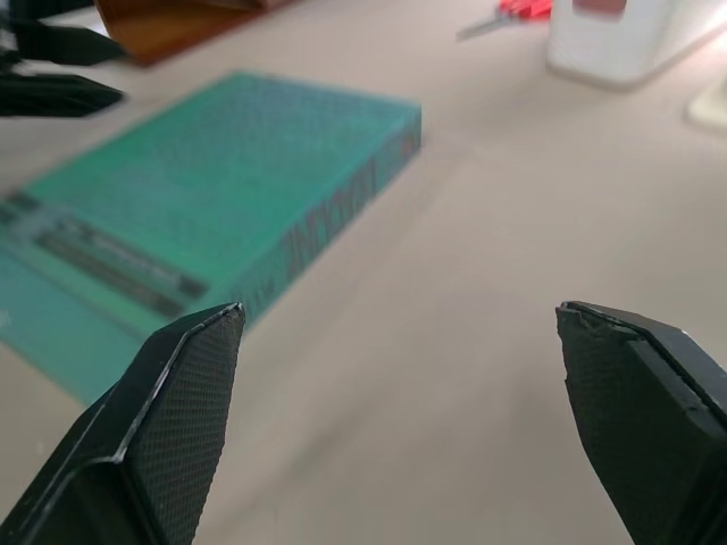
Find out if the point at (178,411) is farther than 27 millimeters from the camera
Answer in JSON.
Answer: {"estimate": true}
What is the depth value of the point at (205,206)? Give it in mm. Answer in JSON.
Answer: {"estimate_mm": 220}
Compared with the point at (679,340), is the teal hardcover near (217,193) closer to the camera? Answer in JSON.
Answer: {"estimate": false}
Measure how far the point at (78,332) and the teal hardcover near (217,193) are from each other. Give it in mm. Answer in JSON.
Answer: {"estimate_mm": 92}
